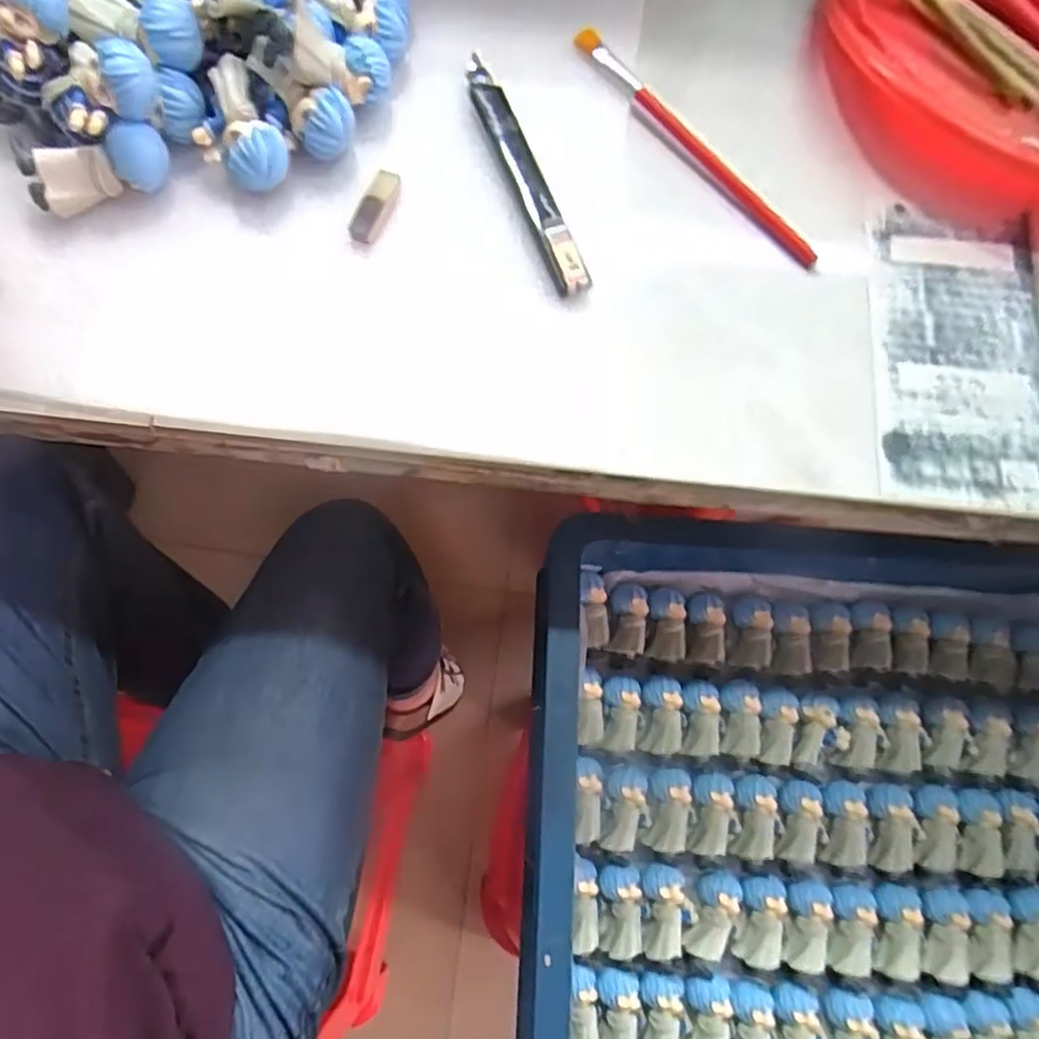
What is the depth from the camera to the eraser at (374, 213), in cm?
30.9
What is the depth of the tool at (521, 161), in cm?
31.5
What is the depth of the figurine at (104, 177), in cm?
30.2
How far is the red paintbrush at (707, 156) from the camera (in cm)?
32.7
